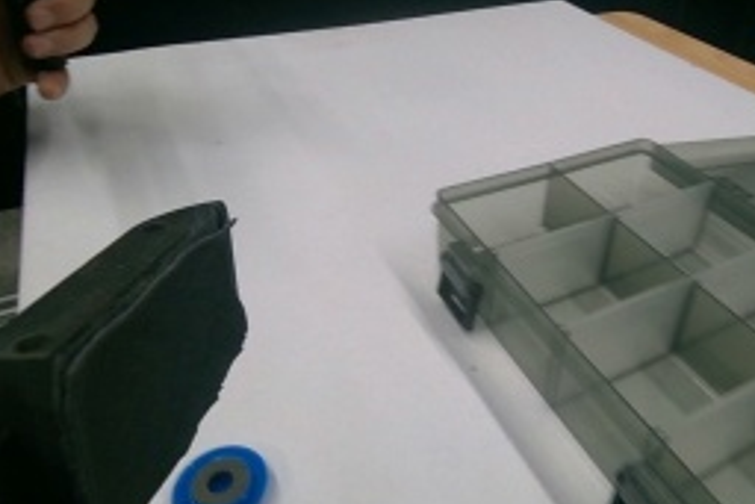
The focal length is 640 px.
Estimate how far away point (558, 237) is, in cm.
27.2
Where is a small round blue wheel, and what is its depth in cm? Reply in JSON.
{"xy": [222, 481], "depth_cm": 20.8}
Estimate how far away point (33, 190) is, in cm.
34.4
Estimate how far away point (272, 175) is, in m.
0.373
